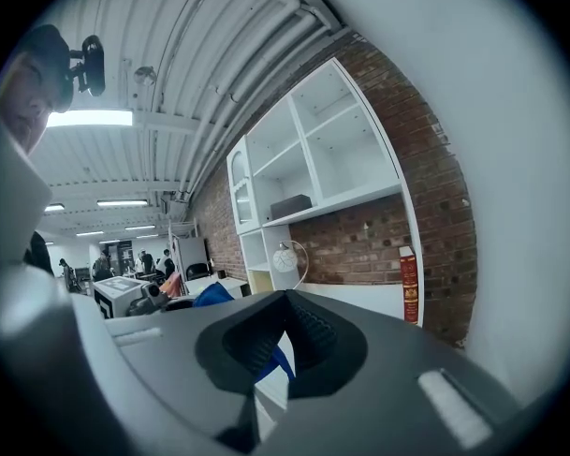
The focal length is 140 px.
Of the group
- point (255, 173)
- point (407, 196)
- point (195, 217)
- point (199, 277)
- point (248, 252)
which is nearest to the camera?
point (407, 196)

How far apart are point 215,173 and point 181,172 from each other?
51.98 inches

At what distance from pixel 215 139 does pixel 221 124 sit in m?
0.32

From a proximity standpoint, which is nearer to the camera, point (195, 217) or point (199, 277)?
point (199, 277)

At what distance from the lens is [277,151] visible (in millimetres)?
999

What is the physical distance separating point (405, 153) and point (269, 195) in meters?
0.81

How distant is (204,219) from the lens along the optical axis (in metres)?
2.73

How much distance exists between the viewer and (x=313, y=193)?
84.0 cm

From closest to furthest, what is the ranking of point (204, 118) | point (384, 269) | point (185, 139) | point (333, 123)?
point (333, 123) → point (384, 269) → point (204, 118) → point (185, 139)

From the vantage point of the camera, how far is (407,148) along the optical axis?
503mm

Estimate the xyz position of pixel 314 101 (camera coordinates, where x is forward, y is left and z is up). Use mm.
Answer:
(642, -166, 729)

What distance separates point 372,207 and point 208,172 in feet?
8.99

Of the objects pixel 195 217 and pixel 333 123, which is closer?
pixel 333 123

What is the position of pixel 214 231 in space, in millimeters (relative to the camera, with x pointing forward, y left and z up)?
(2329, 1221, -70)

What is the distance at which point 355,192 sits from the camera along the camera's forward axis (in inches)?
17.74

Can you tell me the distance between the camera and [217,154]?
197.6cm

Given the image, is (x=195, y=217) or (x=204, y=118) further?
(x=195, y=217)

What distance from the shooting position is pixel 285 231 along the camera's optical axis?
3.134 feet

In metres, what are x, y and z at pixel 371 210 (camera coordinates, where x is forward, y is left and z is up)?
(0.678, -0.456, 0.092)

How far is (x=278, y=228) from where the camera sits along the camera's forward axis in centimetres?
91.9

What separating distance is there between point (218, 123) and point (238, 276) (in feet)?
6.37

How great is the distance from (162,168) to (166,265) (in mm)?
2073

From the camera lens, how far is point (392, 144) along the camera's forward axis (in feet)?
1.81
